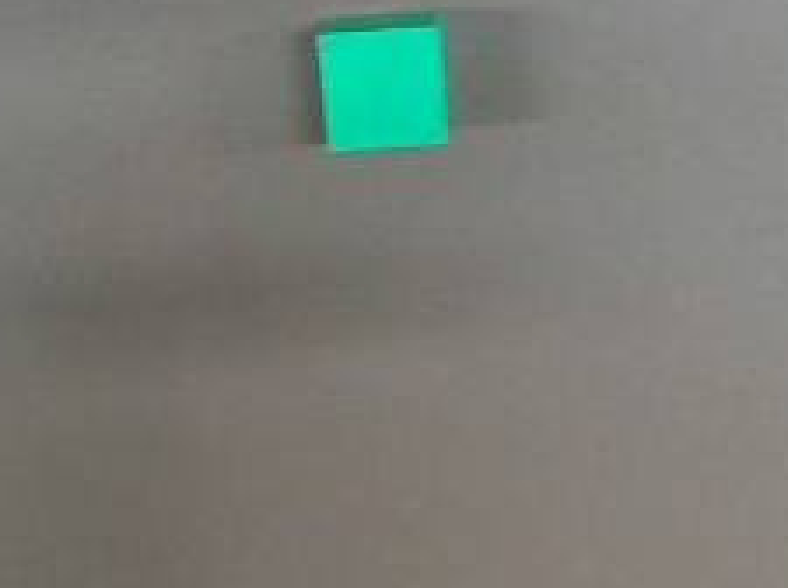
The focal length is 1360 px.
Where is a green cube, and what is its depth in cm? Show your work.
Location: (379, 64)
Endpoints: (378, 20), (388, 149)
Size in the image = sqrt((388 - 378)**2 + (149 - 20)**2) = 129 px
Physical size ~ 3.8 cm
Distance = focal length * physical size / size in the image = 1360 * 3.8 / 129 = 40.1 cm
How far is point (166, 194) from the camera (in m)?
0.45
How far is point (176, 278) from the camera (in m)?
0.45
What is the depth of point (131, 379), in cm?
46.7
